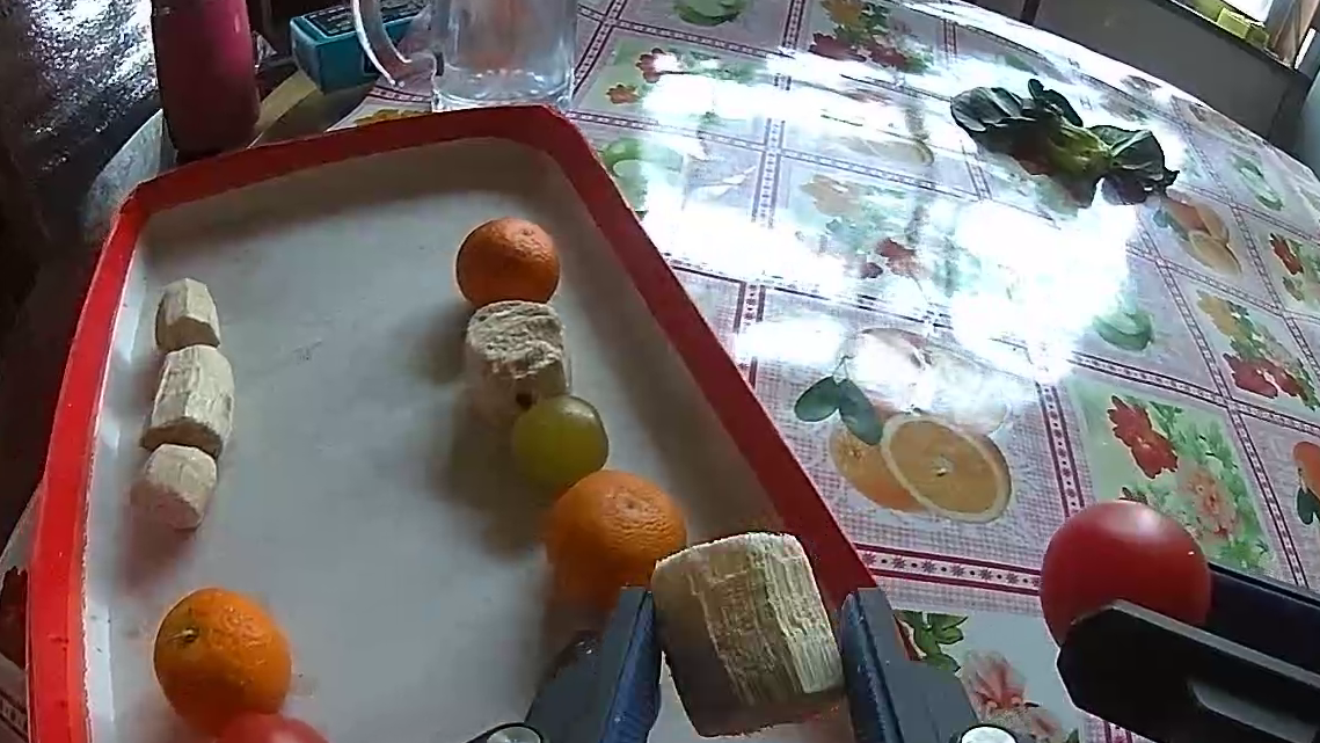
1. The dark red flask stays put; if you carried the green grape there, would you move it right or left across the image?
Left
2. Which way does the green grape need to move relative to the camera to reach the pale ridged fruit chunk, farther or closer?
Closer
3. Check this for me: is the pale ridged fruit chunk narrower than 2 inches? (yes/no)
Yes
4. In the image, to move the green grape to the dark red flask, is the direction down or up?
Up
